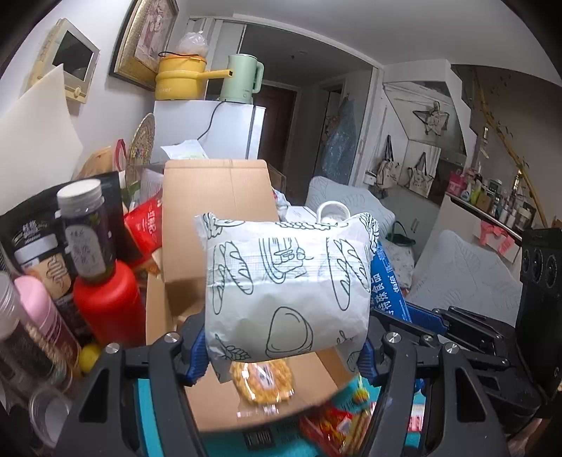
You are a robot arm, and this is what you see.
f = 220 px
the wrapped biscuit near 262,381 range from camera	252 mm
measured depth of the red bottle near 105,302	183 mm
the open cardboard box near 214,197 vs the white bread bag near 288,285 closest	The white bread bag
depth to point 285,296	75 mm
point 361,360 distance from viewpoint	74 mm
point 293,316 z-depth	73 mm
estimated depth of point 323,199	867 mm
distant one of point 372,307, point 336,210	Point 336,210
